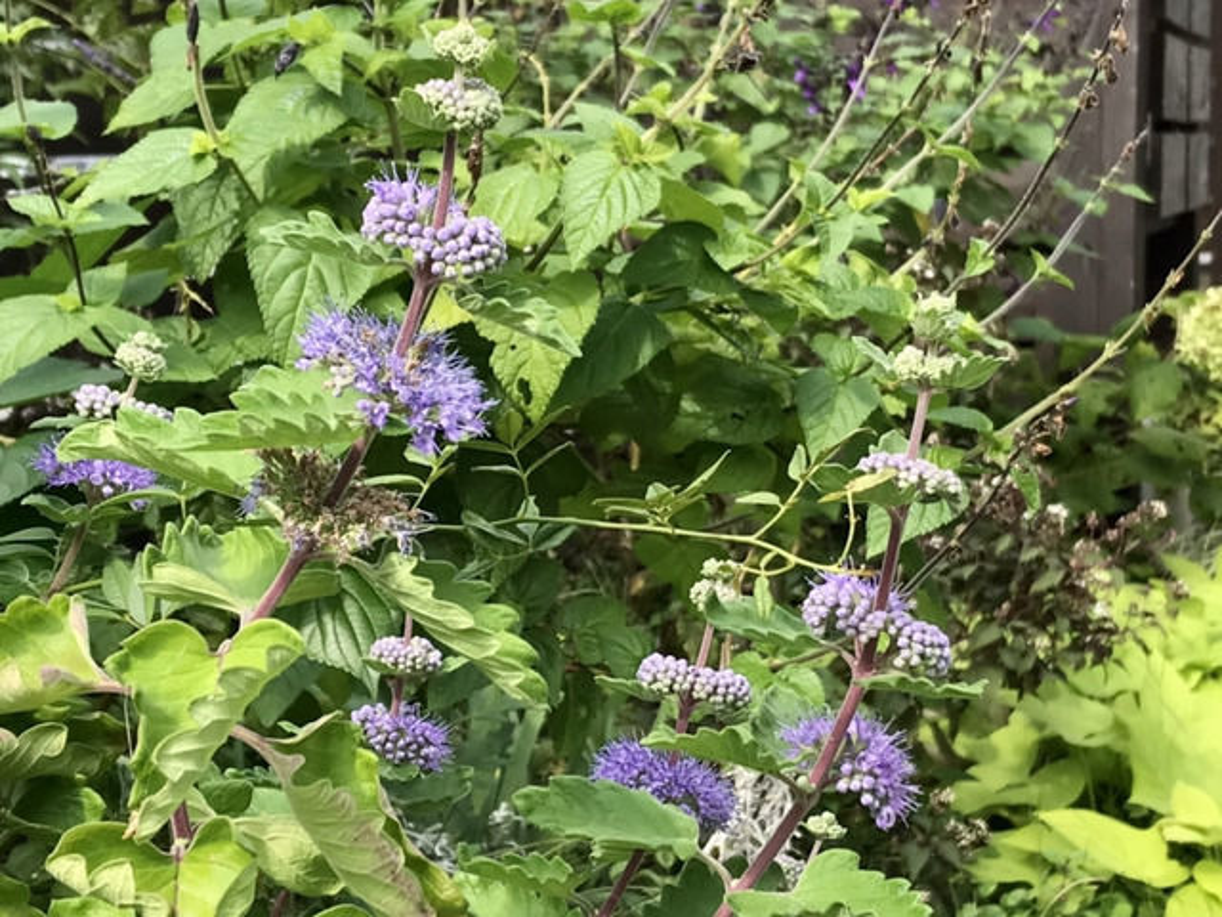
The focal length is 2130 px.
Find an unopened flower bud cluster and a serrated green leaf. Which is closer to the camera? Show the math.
Unopened flower bud cluster: at (869, 623), depth ≈ 50.7 cm
Serrated green leaf: at (189, 703), depth ≈ 44.4 cm
Depths: 44.4 < 50.7
Closer: serrated green leaf
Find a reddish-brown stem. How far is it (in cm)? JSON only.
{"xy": [369, 434], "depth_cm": 46.0}
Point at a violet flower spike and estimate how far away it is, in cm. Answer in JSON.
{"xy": [669, 780], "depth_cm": 55.1}
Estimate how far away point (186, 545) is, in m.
0.489
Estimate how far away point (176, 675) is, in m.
0.449
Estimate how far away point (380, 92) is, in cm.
79.2
